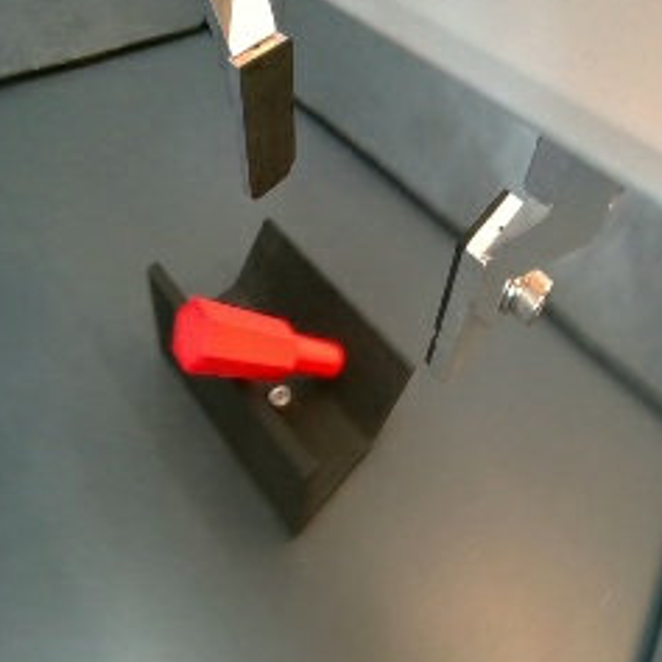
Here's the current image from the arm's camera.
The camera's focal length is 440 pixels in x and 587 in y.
**Question:** From where this photo was taken, how far away is the surface at (79,523)? I need it in centimeters.
**Answer:** 20.0

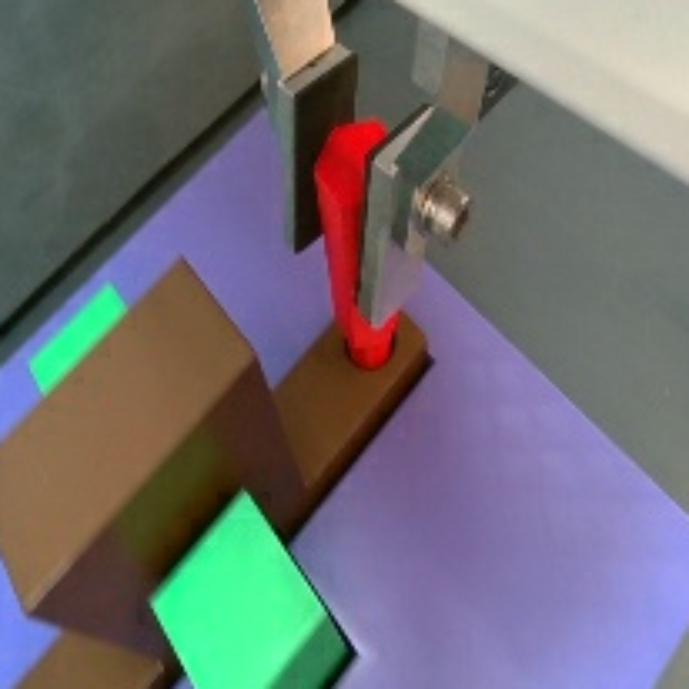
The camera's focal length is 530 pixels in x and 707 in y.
**Question:** From where this photo was taken, how far away is the surface at (399,366)? I need it in centimeters.
**Answer:** 18.7

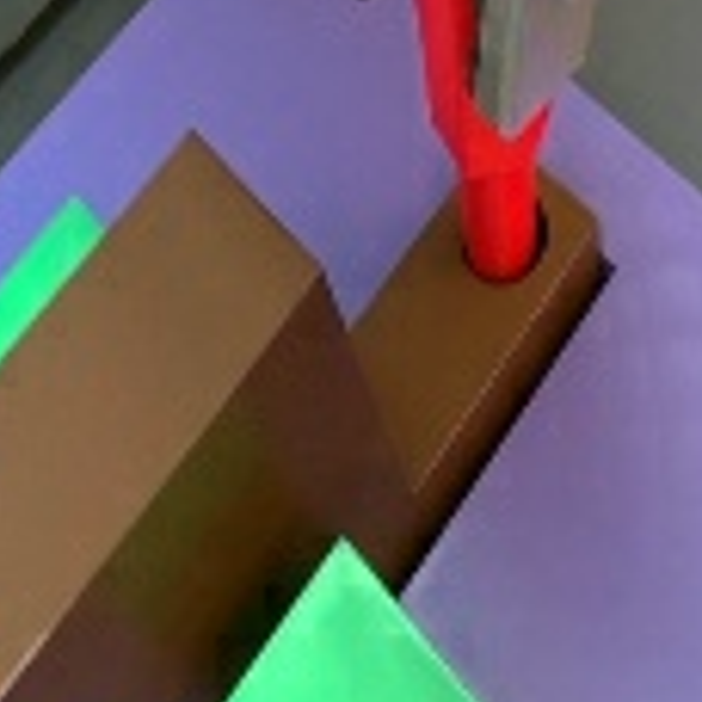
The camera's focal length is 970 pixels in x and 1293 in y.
**Question:** From where this photo was taken, how far away is the surface at (415,692)? I need it in centimeters.
**Answer:** 14.0

